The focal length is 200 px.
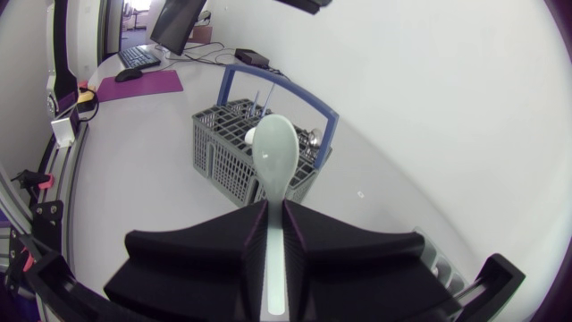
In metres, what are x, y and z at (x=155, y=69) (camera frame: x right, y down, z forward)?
(-0.554, -0.370, 0.751)

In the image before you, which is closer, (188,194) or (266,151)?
(266,151)

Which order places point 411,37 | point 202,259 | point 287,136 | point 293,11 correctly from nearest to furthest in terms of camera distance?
point 202,259, point 287,136, point 411,37, point 293,11

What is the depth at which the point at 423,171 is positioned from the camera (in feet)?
1.822

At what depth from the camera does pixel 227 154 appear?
31.3 centimetres

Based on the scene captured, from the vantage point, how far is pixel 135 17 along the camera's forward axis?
11.130 ft

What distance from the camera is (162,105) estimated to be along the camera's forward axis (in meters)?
0.542

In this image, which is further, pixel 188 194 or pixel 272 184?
pixel 188 194

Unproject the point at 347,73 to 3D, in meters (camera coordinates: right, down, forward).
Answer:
(0.281, -0.312, 0.751)

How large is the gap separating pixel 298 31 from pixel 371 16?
1.388 ft

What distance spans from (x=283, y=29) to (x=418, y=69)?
0.778m

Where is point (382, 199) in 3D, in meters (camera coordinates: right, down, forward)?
(0.274, 0.129, 0.475)

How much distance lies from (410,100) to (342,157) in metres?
0.314

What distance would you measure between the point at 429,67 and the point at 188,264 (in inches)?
28.65

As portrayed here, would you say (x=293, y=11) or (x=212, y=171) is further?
(x=293, y=11)

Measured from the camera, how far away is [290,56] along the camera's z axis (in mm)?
1006

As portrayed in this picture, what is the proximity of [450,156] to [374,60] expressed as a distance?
0.430 m

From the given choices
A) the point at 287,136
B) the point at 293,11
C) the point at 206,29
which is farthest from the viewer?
the point at 206,29

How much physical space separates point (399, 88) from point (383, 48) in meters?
0.156

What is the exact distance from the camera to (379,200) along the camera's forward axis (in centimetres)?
46.9

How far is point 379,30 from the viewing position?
58.5 centimetres

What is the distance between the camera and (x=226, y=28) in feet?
5.312

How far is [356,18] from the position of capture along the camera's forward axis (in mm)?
646
